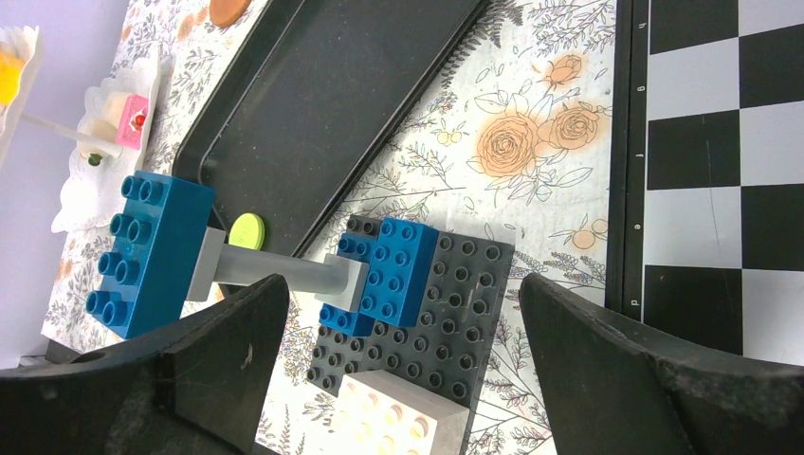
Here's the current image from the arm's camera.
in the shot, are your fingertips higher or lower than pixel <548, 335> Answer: higher
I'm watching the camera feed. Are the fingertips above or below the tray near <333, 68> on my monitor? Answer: below
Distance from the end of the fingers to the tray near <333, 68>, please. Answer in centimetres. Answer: 28.4 cm
